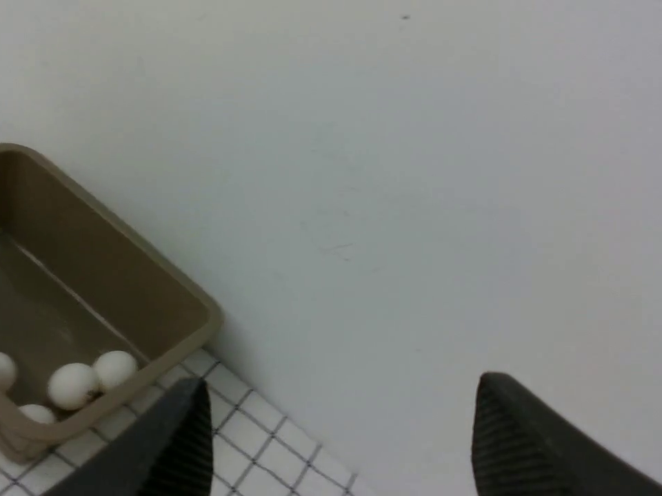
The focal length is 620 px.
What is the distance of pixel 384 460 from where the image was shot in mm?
650

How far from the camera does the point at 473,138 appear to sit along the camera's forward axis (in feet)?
1.645

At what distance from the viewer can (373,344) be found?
606mm

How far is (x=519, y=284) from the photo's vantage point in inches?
20.79

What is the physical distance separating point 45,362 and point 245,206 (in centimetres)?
23.6

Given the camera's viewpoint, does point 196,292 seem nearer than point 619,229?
No

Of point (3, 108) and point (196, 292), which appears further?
point (3, 108)

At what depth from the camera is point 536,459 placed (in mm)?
89

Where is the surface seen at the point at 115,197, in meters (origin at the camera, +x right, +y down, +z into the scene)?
(-0.231, -0.054, 0.670)

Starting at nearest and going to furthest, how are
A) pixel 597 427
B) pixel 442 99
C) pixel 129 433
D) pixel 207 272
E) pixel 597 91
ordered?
pixel 129 433
pixel 597 91
pixel 442 99
pixel 597 427
pixel 207 272

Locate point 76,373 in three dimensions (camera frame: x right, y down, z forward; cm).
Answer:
(-22.0, 10.9, 54.1)

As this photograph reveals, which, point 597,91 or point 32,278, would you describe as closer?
point 597,91

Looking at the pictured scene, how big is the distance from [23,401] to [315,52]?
390 mm

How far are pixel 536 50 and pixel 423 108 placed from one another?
0.094 meters

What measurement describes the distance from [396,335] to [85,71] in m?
0.404

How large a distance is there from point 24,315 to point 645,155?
56.2 cm

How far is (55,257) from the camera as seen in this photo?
0.661 meters

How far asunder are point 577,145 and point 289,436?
0.404m

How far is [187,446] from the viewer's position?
0.322ft

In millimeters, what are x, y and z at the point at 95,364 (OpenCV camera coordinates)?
(-213, 105, 564)

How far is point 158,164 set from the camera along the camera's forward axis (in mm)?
634

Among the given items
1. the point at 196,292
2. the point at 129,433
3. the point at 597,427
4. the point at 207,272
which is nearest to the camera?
the point at 129,433

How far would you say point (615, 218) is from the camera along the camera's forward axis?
18.93 inches
